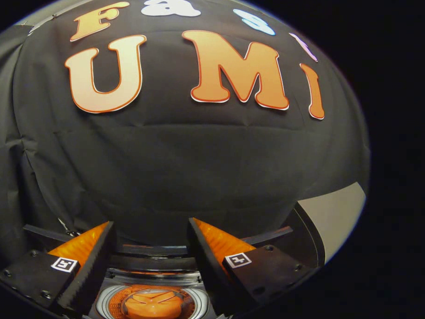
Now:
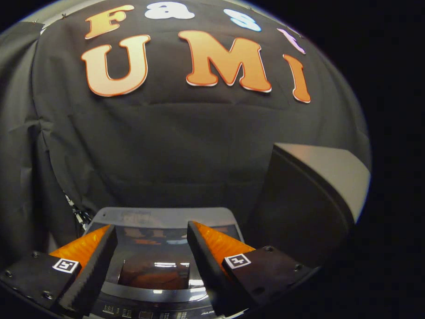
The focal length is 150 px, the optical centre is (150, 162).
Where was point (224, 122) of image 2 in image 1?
[233, 147]
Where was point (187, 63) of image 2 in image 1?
[193, 73]
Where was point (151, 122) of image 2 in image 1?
[146, 146]
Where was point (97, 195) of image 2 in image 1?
[90, 215]
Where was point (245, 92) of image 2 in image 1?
[260, 111]
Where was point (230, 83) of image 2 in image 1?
[244, 99]
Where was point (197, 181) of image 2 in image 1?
[196, 209]
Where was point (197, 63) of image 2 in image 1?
[204, 72]
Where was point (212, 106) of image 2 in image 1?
[221, 128]
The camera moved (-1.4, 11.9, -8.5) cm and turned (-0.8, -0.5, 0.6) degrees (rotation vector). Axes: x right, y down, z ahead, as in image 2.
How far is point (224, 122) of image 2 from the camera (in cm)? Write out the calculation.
Match in image 1: (233, 147)
Lens distortion: too large to triangulate
Depth by eye ~ 53.7 cm
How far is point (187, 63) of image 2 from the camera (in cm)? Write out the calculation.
Match in image 1: (193, 73)
Lens distortion: too large to triangulate
Depth by eye ~ 45.1 cm
